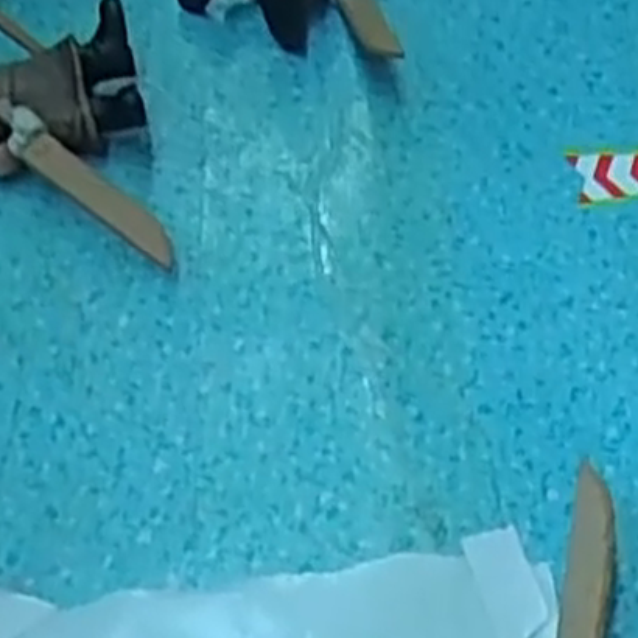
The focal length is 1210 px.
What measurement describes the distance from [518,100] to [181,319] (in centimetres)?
10.7

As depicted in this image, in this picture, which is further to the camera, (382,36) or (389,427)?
(382,36)

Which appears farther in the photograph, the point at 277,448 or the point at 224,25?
the point at 224,25

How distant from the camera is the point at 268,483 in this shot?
248 millimetres

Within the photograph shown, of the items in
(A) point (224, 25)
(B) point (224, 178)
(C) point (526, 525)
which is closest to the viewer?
(C) point (526, 525)

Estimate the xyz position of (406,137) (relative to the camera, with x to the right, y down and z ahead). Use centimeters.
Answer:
(2.2, -4.6, 30.4)

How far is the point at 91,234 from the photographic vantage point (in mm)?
288

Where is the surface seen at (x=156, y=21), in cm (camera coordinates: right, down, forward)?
(-4.4, -8.1, 33.3)

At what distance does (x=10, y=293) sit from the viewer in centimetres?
27.8

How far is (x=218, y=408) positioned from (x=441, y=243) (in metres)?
0.07

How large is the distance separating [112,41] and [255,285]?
7.7cm

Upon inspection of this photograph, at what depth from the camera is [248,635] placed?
226 millimetres

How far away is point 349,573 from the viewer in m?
0.23

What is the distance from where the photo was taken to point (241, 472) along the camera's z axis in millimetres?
250

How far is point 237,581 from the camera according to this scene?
235 millimetres

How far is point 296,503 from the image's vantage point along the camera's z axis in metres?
0.24

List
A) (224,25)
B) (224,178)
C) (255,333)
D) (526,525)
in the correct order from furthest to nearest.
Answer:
1. (224,25)
2. (224,178)
3. (255,333)
4. (526,525)

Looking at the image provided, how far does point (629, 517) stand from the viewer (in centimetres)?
24.0

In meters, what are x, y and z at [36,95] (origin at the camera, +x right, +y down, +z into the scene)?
(-0.066, -0.053, 0.293)

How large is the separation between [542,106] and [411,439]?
4.17 inches

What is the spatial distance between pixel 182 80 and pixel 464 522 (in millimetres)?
145

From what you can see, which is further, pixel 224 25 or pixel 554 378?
pixel 224 25

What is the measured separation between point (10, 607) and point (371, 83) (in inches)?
6.30
